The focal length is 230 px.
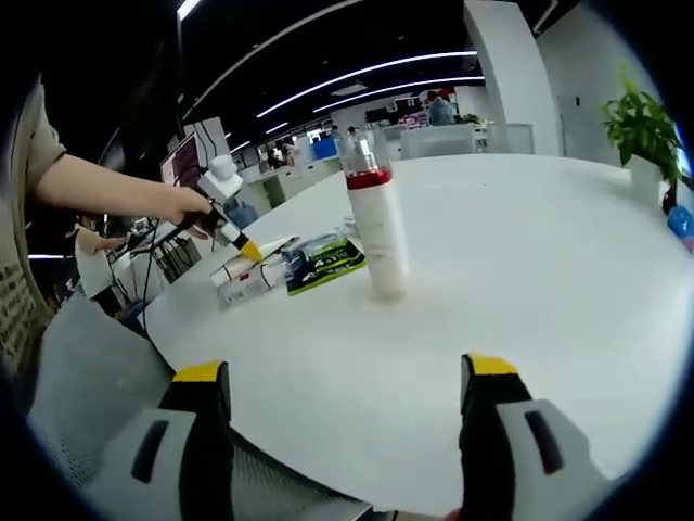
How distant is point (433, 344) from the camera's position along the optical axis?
169 mm

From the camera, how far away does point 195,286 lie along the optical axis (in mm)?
416

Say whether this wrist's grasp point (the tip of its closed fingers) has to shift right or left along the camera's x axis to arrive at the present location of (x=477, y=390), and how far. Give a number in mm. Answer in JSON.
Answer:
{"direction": "right", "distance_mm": 41}

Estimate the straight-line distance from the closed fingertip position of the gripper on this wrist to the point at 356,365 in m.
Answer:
0.06

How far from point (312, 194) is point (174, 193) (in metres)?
0.58

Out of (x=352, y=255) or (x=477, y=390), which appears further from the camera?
(x=352, y=255)

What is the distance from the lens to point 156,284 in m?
1.29

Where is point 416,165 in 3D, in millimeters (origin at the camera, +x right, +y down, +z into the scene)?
(291, -382, 831)

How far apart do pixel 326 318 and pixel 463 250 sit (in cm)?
19.2

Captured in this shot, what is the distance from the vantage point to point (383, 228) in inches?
7.73

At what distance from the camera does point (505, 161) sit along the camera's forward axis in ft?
2.10

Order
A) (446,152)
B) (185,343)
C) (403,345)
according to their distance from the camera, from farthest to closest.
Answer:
(446,152), (185,343), (403,345)

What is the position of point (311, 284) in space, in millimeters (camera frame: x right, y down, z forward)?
(-43, 32, 296)

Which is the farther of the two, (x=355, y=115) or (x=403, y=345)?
(x=355, y=115)

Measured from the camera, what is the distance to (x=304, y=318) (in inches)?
9.62

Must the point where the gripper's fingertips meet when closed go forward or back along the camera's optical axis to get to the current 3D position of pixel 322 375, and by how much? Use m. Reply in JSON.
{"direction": "forward", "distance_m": 0.046}

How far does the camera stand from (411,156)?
111.5 cm

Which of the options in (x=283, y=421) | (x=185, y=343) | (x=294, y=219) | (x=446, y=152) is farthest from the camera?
(x=446, y=152)

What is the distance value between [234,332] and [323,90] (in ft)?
18.86

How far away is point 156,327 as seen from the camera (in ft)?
1.02

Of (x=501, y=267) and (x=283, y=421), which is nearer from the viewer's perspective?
(x=283, y=421)

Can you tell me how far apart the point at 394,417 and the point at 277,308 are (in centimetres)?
19.5

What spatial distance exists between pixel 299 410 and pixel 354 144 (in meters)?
0.22

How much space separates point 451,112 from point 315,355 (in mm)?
4151

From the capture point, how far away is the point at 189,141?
519mm

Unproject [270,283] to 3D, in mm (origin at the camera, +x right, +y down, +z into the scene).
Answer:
(-106, 34, 314)

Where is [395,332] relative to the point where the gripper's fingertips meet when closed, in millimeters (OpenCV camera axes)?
(34, 10, 66)
